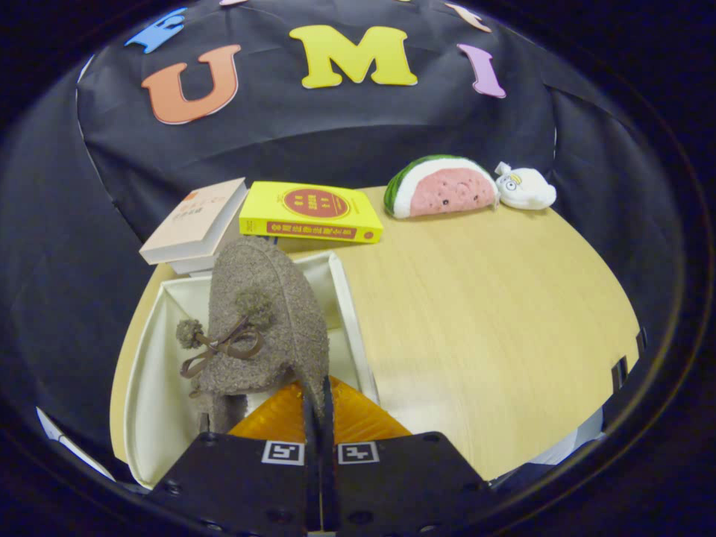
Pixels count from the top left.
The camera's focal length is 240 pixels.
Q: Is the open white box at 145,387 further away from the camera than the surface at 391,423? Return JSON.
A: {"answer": true}
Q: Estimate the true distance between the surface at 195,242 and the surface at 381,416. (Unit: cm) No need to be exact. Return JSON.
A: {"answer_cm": 39}
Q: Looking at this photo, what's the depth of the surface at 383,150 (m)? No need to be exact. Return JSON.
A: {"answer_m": 0.67}
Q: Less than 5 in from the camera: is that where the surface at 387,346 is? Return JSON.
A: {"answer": false}
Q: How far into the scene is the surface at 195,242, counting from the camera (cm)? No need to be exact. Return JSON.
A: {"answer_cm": 33}
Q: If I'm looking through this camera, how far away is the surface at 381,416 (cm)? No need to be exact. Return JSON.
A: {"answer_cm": 9}
